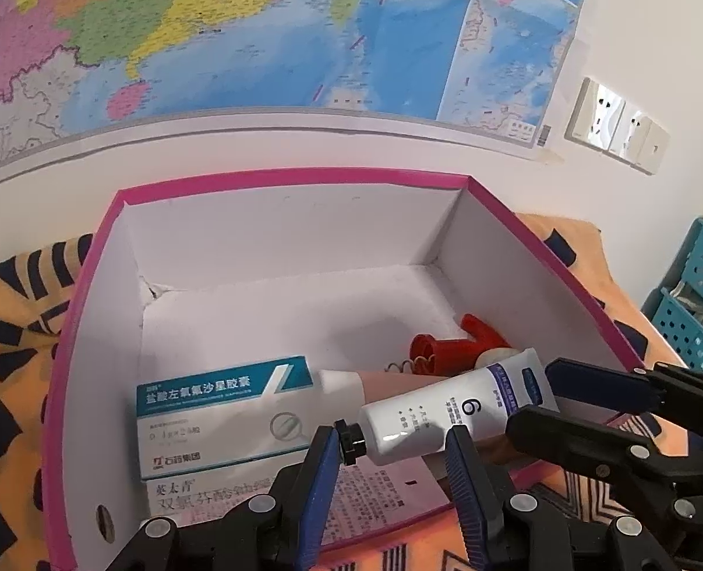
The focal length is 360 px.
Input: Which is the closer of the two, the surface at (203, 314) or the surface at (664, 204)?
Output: the surface at (203, 314)
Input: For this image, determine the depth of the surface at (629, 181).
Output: approx. 40.6 cm
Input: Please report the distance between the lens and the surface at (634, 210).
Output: approx. 44.9 cm
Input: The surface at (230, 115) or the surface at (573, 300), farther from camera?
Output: the surface at (230, 115)
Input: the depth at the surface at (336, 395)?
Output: approx. 18.3 cm
